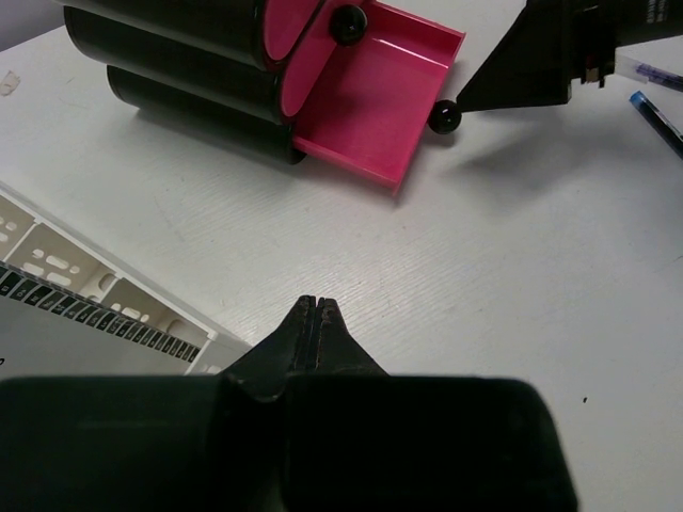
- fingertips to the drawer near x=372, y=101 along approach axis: 297 millimeters
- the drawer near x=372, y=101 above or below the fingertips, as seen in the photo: Above
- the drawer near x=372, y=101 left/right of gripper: Right
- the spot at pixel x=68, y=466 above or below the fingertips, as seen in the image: Below
